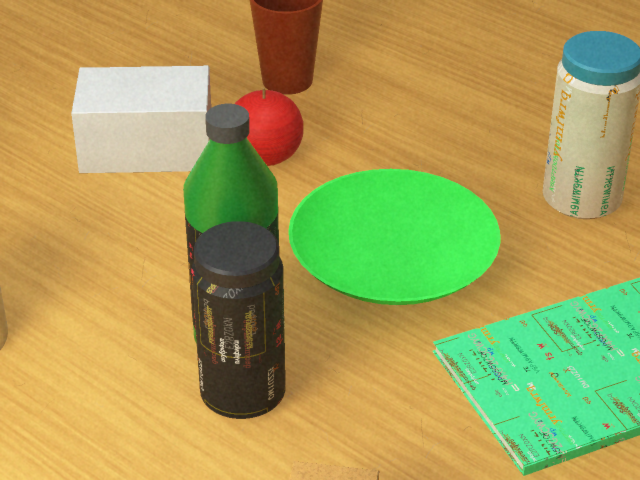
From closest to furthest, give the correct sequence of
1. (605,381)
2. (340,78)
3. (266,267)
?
(266,267) < (605,381) < (340,78)

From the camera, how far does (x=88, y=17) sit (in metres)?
1.491

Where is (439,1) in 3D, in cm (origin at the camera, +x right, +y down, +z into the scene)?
(12.5, -24.9, 151.8)

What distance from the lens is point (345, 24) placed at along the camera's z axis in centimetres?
148.1

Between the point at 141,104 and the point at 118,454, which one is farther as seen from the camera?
the point at 141,104

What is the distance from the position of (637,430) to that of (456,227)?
0.822 ft

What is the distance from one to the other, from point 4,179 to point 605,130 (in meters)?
0.518

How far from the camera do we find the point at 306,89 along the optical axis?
138.7cm

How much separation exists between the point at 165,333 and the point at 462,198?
0.275m

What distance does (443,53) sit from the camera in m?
1.438

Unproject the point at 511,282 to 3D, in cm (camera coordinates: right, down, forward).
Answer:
(15.4, 3.4, 116.9)

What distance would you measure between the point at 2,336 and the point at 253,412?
21.0 cm

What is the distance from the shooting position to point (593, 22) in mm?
1485

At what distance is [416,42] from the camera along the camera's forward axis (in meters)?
1.454

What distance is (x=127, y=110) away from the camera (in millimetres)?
1244

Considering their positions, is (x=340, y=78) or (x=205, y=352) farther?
(x=340, y=78)

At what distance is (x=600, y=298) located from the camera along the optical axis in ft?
3.734
